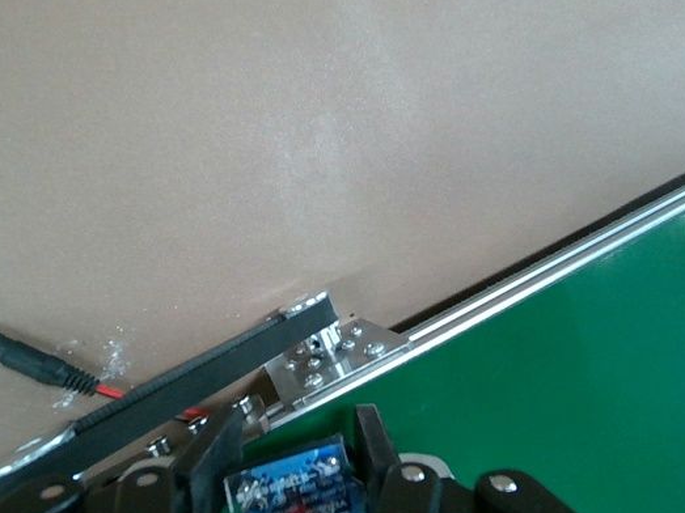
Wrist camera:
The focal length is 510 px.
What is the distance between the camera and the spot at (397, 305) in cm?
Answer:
Approximately 24.9 cm.
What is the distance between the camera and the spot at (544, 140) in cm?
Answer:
Approximately 27.1 cm.
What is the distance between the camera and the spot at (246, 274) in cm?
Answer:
Approximately 22.9 cm.
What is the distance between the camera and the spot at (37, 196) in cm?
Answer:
Approximately 20.4 cm.
